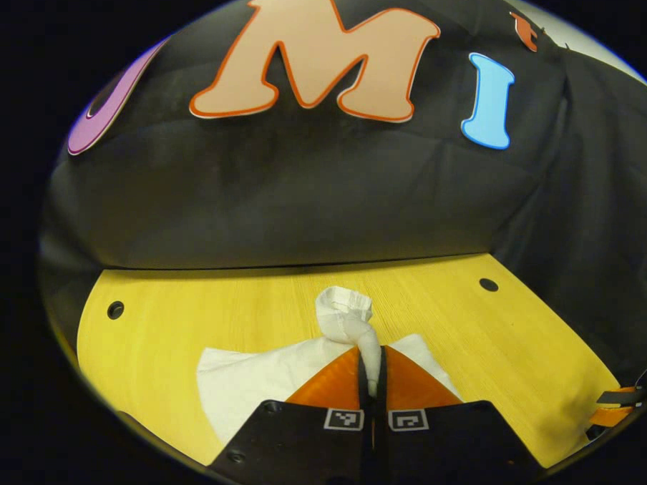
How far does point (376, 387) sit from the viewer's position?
8.5cm

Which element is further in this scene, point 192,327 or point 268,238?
point 268,238

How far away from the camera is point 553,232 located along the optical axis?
49.4 centimetres

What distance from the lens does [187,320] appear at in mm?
308

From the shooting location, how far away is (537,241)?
1.745 feet

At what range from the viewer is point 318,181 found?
1.172 feet

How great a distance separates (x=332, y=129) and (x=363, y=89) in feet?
0.288

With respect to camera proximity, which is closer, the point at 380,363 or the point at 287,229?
the point at 380,363

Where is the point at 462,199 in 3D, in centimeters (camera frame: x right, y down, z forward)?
(29.9, -11.4, 42.8)

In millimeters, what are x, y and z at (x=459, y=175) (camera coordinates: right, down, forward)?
(269, -163, 393)

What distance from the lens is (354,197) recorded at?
0.389 metres

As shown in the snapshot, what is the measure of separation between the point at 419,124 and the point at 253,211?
32.3 centimetres

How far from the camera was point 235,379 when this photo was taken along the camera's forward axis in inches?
8.04

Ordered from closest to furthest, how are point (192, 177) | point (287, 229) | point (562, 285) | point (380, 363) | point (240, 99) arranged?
point (380, 363)
point (240, 99)
point (192, 177)
point (287, 229)
point (562, 285)

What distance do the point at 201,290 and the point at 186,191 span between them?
194 mm

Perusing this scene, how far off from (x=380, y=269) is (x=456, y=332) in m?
0.217

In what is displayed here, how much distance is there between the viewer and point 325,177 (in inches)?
14.02

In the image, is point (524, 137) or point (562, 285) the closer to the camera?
point (524, 137)

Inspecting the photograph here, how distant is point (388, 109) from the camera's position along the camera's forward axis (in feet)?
0.966

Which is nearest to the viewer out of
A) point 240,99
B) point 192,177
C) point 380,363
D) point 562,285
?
point 380,363

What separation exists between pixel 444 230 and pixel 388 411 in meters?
0.497

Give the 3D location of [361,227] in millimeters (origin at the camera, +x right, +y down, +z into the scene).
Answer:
(71, -32, 432)
